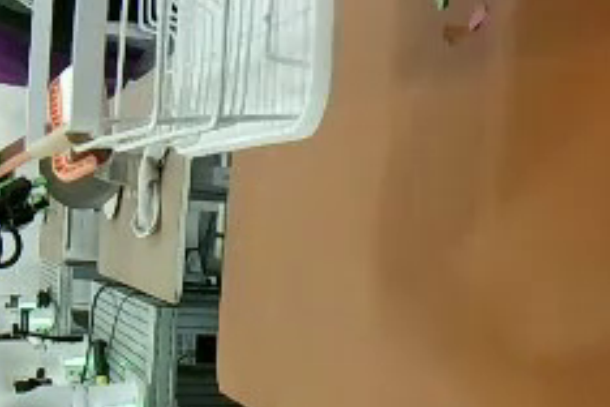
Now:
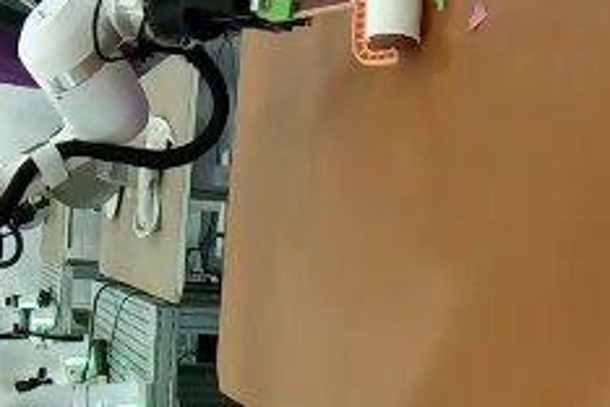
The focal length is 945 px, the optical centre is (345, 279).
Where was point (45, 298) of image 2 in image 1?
[44, 299]
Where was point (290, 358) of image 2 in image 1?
[289, 359]
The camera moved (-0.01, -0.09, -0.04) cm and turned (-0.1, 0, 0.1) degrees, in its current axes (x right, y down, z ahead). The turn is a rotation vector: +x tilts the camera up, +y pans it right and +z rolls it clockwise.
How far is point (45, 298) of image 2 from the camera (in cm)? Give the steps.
Same point in image 1: (44, 299)
Lens distortion: too large to triangulate
Depth by eye ≈ 290.5 cm
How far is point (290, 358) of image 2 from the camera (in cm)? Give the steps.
Same point in image 1: (289, 359)
Lens distortion: small
Corrected for the turn = (289, 359) rotated by (0.1, 0, -0.1) degrees = (289, 357)
Shift in x = 289 − 290 = -1 px, too small to triangulate
Depth by eye ≈ 109.1 cm
